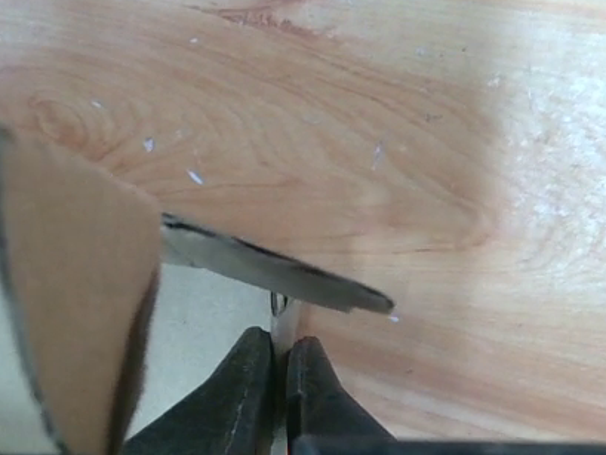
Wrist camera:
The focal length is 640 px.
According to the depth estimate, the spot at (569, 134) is fourteen centimetres from the camera.
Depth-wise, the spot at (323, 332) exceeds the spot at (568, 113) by three centimetres.
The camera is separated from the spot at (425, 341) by sixteen centimetres.
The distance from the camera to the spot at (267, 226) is sixteen centimetres.
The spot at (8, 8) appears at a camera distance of sixteen centimetres.
